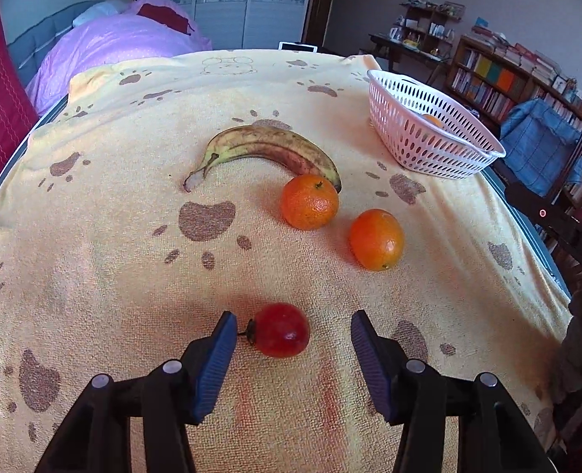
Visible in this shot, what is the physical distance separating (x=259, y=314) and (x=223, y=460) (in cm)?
7.9

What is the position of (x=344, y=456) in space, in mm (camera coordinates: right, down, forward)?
(27, 110, 94)

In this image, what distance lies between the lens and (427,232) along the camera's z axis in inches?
8.09

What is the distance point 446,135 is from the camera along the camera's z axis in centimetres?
18.7

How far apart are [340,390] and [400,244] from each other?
97mm

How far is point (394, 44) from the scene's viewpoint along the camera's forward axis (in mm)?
2015

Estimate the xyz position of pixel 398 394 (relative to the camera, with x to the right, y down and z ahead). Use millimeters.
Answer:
(33, 48, 63)

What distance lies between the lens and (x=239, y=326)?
0.439 ft

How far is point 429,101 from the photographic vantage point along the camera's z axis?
308mm

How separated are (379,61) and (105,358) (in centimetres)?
363.9

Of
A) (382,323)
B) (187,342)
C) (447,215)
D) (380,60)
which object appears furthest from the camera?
(380,60)

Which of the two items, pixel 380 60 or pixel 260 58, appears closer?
pixel 260 58

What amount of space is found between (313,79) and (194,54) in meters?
0.26

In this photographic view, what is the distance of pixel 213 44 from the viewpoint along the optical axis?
2.73m

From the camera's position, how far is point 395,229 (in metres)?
0.16

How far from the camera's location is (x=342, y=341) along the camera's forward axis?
13.6cm

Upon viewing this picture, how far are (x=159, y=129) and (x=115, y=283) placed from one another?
7.16 inches

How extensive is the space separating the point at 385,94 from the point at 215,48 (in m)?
3.73

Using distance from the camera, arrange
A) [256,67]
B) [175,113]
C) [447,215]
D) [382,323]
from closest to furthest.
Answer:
[382,323] < [447,215] < [175,113] < [256,67]

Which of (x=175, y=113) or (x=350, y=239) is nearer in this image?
(x=350, y=239)

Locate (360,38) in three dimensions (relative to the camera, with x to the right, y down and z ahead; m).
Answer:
(1.069, -3.119, 3.100)

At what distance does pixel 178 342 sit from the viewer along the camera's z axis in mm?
122

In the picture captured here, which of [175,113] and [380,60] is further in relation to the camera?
[380,60]
